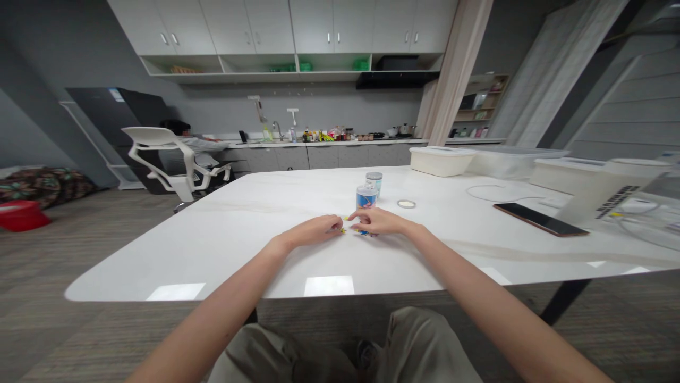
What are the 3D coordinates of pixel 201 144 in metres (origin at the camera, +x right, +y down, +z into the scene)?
(-1.534, -0.709, 1.866)

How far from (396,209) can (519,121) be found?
3.282 m

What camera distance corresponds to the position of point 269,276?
258 mm

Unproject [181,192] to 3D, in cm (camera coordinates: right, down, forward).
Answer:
(-158.2, 0.3, 168.0)

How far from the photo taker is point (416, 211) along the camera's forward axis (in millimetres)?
504

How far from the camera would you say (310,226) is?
347mm

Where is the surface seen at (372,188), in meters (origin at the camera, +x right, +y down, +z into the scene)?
(0.094, -0.011, 0.439)

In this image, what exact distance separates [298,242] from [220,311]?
0.150m

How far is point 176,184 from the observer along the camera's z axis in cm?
162.5

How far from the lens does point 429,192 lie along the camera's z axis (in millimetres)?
633

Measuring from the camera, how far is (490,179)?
75.8cm

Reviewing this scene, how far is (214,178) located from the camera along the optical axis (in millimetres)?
1829

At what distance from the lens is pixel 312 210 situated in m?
0.508

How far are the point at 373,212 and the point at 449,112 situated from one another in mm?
2306

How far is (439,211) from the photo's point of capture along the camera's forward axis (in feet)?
1.634

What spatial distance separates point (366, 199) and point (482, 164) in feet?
2.441
